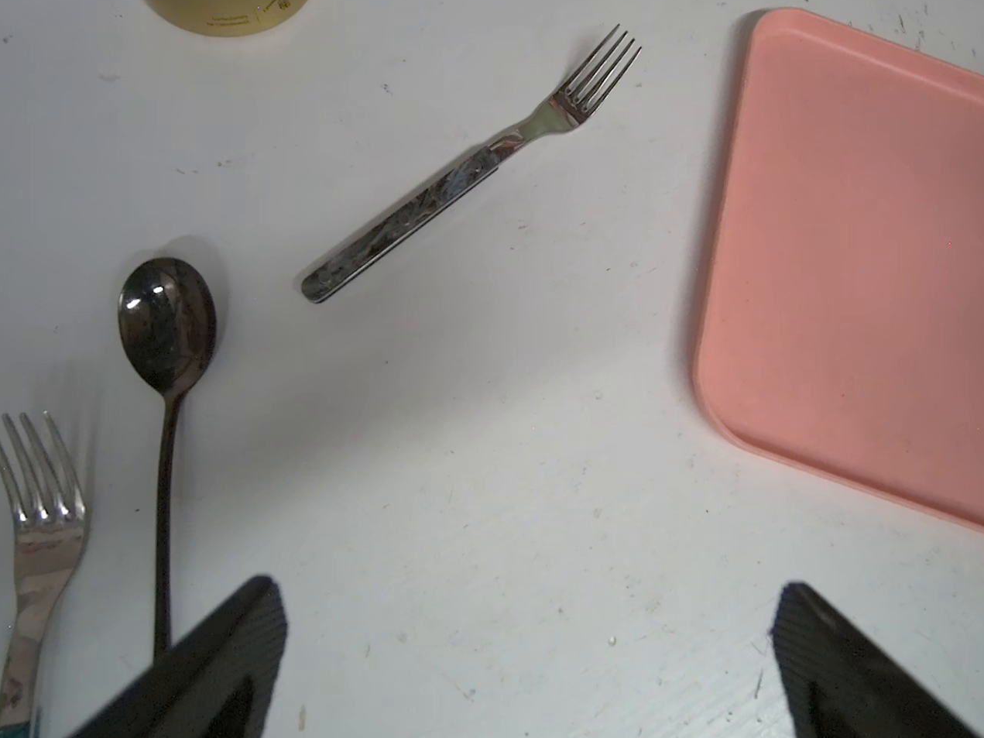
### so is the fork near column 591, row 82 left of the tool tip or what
no

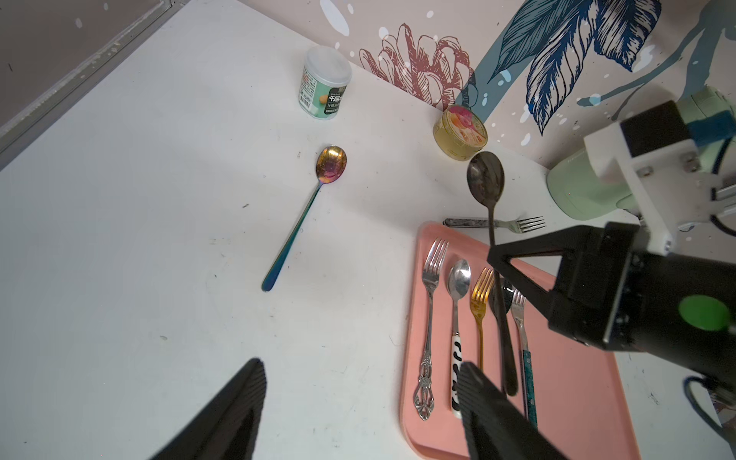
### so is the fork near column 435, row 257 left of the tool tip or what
no

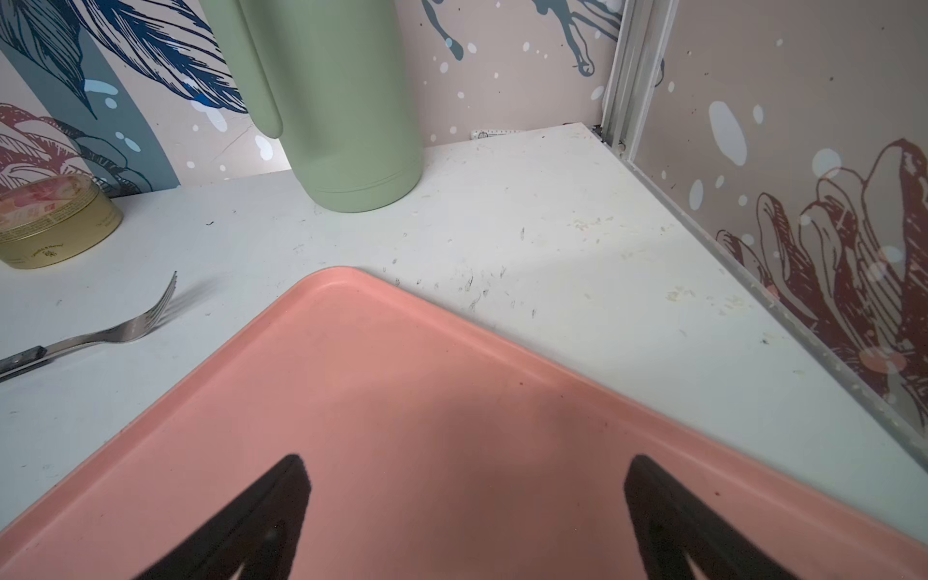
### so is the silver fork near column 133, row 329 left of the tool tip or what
yes

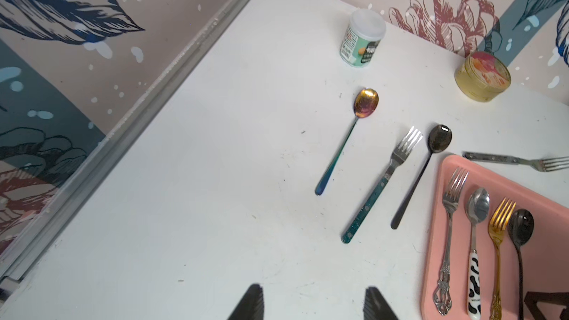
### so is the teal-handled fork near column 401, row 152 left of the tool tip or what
no

